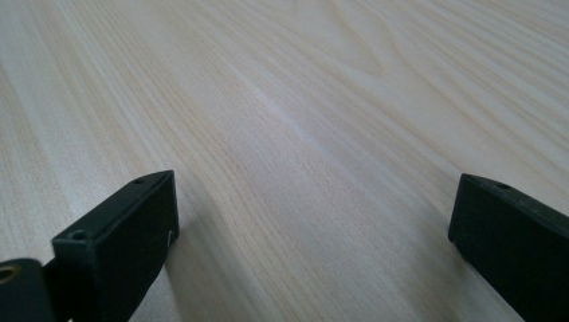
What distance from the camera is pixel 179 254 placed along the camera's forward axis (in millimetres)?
96

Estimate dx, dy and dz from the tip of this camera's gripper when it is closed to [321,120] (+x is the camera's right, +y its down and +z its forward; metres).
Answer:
(0.006, -0.023, 0.007)

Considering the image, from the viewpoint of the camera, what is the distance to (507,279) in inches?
2.56

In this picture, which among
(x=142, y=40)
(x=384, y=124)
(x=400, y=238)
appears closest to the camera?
(x=400, y=238)

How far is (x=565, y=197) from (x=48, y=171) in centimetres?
19.0

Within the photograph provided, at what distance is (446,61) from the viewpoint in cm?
13.4

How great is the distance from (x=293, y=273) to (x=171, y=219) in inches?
1.61

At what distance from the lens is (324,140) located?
0.377ft

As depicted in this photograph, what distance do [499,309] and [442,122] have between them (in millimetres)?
68

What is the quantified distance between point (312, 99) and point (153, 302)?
9.3cm

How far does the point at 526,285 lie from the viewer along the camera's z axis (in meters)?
0.060

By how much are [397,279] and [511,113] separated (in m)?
0.087

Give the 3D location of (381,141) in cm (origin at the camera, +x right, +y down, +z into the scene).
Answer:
(3.8, -0.8, 11.4)

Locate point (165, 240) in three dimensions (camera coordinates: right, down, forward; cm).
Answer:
(-3.2, 2.2, 7.8)

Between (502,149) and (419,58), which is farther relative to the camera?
(419,58)

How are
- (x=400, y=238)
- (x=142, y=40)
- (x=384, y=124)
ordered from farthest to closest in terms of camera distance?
(x=142, y=40) → (x=384, y=124) → (x=400, y=238)

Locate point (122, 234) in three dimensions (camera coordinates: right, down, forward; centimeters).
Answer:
(-3.4, 1.5, 6.1)

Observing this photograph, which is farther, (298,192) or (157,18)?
(157,18)

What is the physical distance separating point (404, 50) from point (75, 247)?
0.473ft

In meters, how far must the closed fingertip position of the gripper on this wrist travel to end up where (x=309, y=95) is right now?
0.037

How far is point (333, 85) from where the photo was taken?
0.419ft

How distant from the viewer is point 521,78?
0.423 ft

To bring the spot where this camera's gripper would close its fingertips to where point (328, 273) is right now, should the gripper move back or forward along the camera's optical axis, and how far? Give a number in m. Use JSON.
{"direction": "back", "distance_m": 0.020}

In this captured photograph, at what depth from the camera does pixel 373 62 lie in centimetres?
13.4

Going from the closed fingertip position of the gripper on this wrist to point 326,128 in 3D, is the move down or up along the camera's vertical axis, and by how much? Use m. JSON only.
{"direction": "up", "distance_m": 0.020}

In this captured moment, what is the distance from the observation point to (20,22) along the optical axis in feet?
0.489

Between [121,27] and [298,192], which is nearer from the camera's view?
[298,192]
